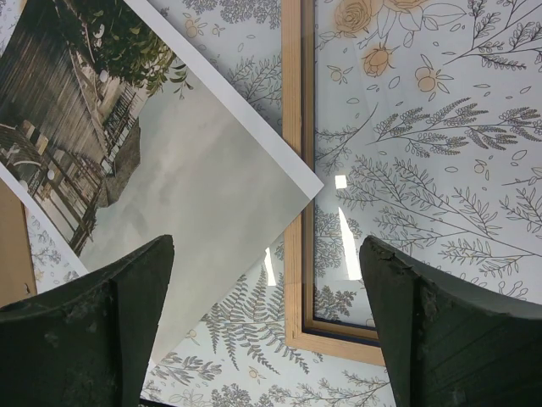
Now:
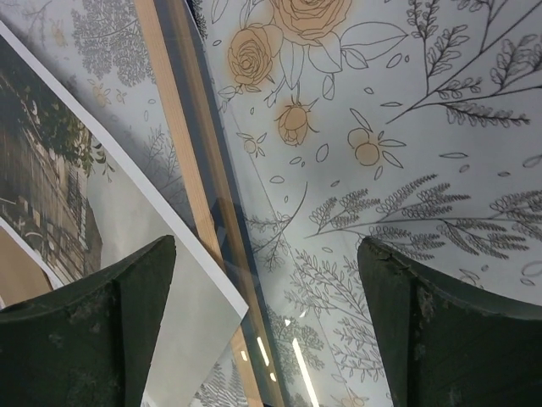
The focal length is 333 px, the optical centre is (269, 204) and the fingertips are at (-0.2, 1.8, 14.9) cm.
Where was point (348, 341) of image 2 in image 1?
[384, 226]
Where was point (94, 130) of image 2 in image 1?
[180, 52]
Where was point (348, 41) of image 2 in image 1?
[428, 13]
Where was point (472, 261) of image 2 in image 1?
[483, 153]
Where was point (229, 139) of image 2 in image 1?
[319, 70]
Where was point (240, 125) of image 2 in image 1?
[332, 60]
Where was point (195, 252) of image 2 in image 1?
[274, 150]
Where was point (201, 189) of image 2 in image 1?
[298, 98]
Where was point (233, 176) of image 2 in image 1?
[314, 98]
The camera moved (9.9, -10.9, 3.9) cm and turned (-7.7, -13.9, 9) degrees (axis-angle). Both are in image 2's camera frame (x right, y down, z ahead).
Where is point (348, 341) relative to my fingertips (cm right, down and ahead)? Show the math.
Same point in image 1: (384, 226)
Lens distortion: small
Without the rotation = (384, 226) rotated by (7.7, 13.9, -9) degrees = (484, 153)
Shift in y = 153 - 341 = -188 px
Pixels from centre = 153 - 204 = -51 px
Depth = (focal length * move down - pixels from centre * move ahead) / shift = (333 * (-10.9) - (-51) * 3.9) / (-188) = (-3629.7 - (-198.9)) / (-188) = -3430.8 / (-188) = 18.2 cm
Right of the camera = (x - centre x) * depth / focal length = (348 - 269) * 18.2 / 333 = 4.3 cm
Down from the camera = (y - centre y) * depth / focal length = (341 - 204) * 18.2 / 333 = 7.5 cm
Offset = (right, down, depth) - fingertips = (4.3, 7.5, 18.2) - (-0.2, 1.8, 14.9) = (4.5, 5.7, 3.3) cm
Would the fingertips close on that exact spot? no
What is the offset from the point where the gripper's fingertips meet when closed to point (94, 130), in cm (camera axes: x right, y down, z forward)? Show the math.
Same point in image 1: (180, 52)
Lens distortion: small
Without the rotation = (180, 52) rotated by (7.7, 13.9, -9) degrees = (233, 13)
Shift in x = 233 - 94 = 139 px
Pixels from centre = 233 - 269 = -36 px
Depth = (focal length * move right - pixels from centre * move ahead) / shift = (333 * 9.9 - (-36) * 3.9) / 139 = (3296.7 - (-140.4)) / 139 = 3437.1 / 139 = 24.7 cm
Right of the camera: about -13.1 cm
Down from the camera: about -5.6 cm
Offset = (right, down, depth) - fingertips = (-13.1, -5.6, 24.7) - (-0.2, 1.8, 14.9) = (-12.9, -7.4, 9.8) cm
Would the fingertips close on that exact spot? no
